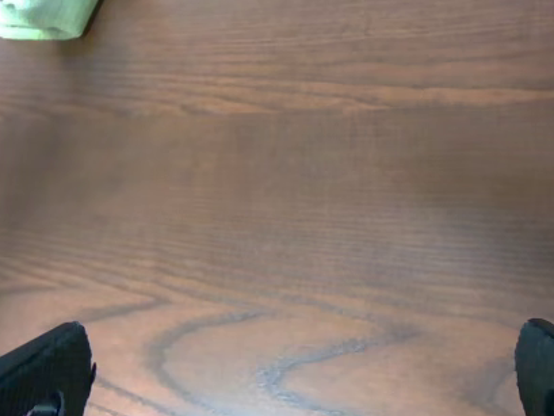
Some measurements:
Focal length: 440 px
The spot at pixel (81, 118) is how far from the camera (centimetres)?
The camera is 48.1 centimetres from the spot at pixel (81, 118).
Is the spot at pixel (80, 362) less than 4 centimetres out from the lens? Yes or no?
No
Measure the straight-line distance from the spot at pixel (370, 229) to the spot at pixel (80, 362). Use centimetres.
Straight line: 26.0 centimetres.
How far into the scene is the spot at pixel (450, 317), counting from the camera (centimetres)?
About 29.1 centimetres from the camera.
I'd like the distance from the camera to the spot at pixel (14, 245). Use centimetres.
Maybe 44.1 centimetres.
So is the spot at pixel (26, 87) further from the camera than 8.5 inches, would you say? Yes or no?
Yes
